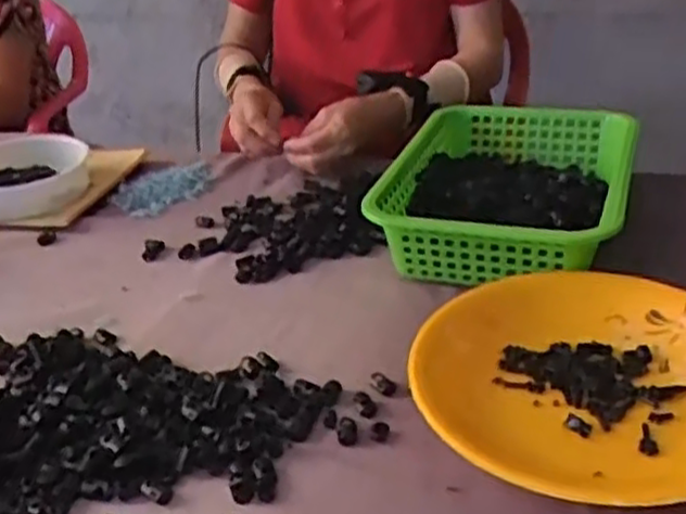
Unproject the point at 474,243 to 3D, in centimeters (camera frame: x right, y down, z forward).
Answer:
(11.1, -1.1, 66.9)

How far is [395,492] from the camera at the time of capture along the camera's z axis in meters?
0.51

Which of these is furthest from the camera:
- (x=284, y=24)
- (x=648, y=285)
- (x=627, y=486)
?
(x=284, y=24)

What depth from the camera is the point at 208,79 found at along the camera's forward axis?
1.22 m

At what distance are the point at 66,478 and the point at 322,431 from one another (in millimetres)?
177

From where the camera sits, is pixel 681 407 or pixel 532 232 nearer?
pixel 681 407

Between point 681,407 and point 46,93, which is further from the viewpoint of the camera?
point 46,93

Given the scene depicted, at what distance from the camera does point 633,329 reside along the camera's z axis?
0.62 meters

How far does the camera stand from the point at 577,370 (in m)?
0.59

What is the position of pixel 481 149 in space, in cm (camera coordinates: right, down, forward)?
(15.9, -12.4, 91.3)

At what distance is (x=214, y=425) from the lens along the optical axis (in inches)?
22.41

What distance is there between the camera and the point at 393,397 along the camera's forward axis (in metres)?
0.59

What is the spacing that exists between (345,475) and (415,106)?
58.1 centimetres

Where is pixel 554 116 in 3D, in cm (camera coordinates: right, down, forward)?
(22.8, -15.2, 85.9)

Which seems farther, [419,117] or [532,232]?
[419,117]

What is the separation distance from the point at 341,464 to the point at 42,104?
1092 millimetres

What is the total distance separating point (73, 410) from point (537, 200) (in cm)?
44.5

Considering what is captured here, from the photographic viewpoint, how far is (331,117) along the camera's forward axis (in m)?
0.95

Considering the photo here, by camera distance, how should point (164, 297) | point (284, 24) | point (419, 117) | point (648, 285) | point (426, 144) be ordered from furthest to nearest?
1. point (284, 24)
2. point (419, 117)
3. point (426, 144)
4. point (164, 297)
5. point (648, 285)

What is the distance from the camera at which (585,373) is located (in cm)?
58.0

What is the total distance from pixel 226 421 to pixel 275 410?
0.04 m

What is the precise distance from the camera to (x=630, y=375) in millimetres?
578

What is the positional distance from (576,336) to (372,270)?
0.660 ft
